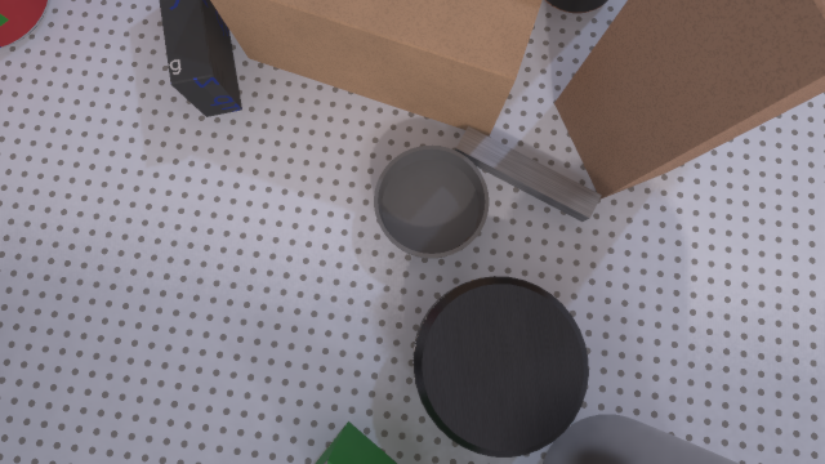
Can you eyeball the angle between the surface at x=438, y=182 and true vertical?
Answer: 90°
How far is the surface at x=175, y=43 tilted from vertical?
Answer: 90°
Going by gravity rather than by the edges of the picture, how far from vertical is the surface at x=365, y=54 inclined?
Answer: 0°
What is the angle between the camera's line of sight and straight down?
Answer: 9°
